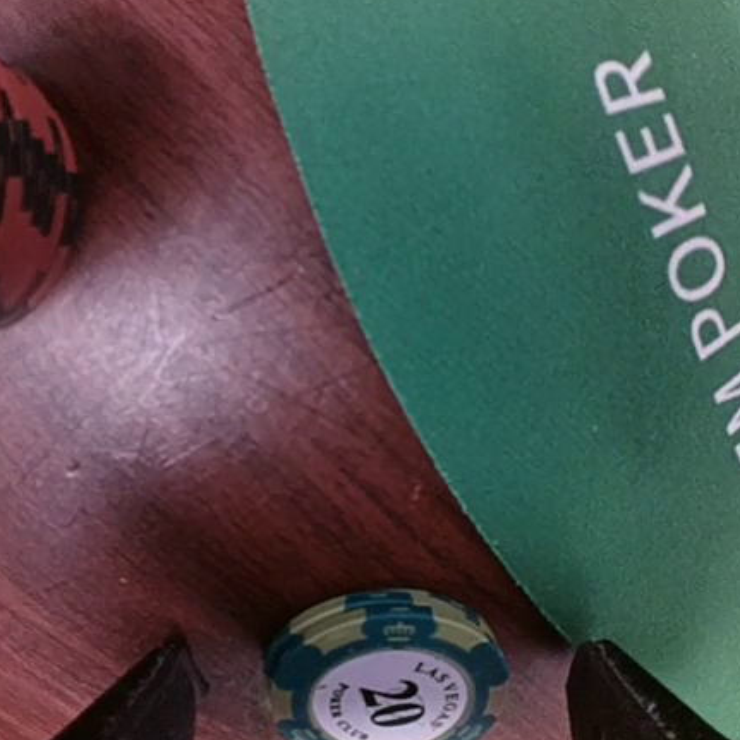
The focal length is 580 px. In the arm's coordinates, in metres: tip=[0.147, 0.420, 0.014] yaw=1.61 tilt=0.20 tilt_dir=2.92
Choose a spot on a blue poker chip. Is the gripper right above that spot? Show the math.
Blue poker chip: at (387, 679)
Where the gripper would land: (383, 682)
Offset right in the picture ≈ 0.000 m
Offset up in the picture ≈ 0.007 m
Picture right, in the arm's axes = (cos(yaw), sin(yaw)) = (cos(1.61), sin(1.61)) = (-0.039, 0.999)
Picture up, in the arm's axes = (-sin(yaw), cos(yaw)) = (-0.999, -0.039)
Move = offset right · picture right + offset up · picture up = 0.000 · (-0.039, 0.999) + 0.007 · (-0.999, -0.039) = (-0.007, 0.000) m
Goal = tip + move = (0.147, 0.420) + (-0.007, 0.000) = (0.140, 0.420) m
Length of the move = √((-0.007)² + 0.000²) = 0.007 m
Lined up (within 0.02 m)? 0.007 < 0.02, so yes
